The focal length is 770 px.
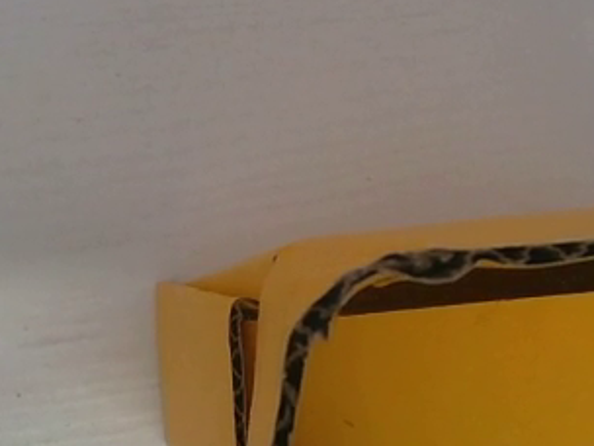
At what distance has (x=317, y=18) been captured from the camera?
7.90 inches

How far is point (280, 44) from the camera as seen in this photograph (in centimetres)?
19.7

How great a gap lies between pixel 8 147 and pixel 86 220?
0.025m

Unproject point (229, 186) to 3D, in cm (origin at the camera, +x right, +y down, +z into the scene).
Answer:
(-1.7, -0.9, 19.2)

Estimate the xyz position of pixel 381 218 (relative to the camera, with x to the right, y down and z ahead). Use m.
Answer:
(0.022, -0.001, 0.203)

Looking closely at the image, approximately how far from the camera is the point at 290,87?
19.8 cm

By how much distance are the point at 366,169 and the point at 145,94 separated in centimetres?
6.0

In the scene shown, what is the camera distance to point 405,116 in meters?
0.206

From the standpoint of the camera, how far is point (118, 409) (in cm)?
18.1

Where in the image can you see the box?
[546, 415]

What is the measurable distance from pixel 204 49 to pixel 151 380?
0.083 m

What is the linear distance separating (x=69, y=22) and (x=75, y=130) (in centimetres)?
2.7

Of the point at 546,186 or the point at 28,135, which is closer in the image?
the point at 28,135

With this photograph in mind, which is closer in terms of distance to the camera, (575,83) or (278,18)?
(278,18)

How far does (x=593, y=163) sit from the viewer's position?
0.222 metres

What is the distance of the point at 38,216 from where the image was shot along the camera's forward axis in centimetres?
17.8

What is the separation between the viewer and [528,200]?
215 millimetres

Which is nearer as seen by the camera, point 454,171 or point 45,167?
point 45,167
